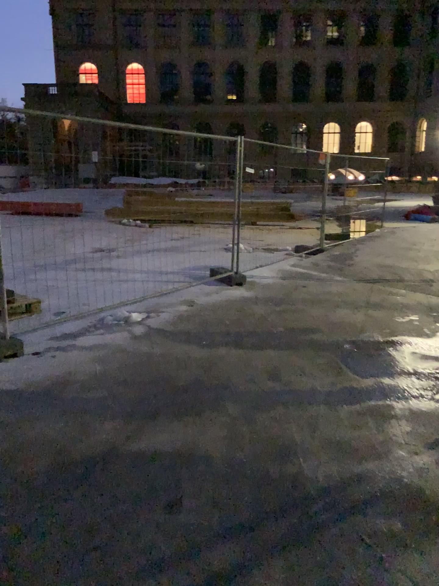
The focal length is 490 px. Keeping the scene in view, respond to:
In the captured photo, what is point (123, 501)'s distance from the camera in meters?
2.27

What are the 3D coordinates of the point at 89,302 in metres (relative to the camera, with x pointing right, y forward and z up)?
(-1.27, 4.77, -0.15)

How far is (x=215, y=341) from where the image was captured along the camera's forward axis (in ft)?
14.7

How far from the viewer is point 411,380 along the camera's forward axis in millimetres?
3723

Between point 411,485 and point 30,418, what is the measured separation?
2218mm

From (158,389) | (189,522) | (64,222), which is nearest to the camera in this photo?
(189,522)

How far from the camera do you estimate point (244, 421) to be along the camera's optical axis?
3.05 metres

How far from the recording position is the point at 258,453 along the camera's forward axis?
2697 mm

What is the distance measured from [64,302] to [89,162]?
51.1 inches

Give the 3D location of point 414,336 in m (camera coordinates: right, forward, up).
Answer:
(1.87, 4.65, -0.48)

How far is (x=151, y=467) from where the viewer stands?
254 centimetres

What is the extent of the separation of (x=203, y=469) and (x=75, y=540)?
29.0 inches

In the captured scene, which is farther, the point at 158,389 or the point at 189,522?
the point at 158,389

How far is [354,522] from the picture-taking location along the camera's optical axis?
2.18m

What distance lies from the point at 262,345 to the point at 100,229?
1.90m

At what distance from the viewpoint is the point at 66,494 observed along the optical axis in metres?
2.30

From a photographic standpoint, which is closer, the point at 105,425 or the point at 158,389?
the point at 105,425

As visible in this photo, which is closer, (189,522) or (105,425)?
(189,522)

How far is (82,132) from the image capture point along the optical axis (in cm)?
431

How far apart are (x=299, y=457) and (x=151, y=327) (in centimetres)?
242

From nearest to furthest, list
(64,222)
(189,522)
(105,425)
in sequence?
(189,522) → (105,425) → (64,222)

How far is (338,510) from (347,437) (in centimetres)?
70

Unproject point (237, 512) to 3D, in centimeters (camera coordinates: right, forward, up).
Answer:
(9, 222, -103)
